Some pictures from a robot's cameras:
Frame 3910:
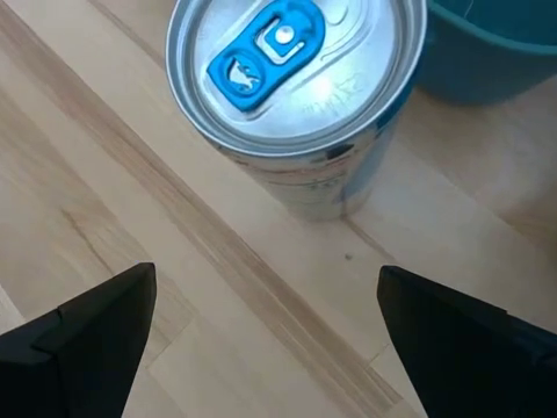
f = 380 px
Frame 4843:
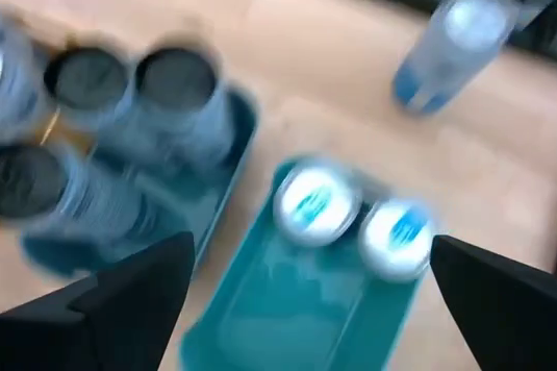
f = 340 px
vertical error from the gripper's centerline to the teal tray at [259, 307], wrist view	Down by 17 cm.
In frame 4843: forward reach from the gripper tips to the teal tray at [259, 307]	17 cm.
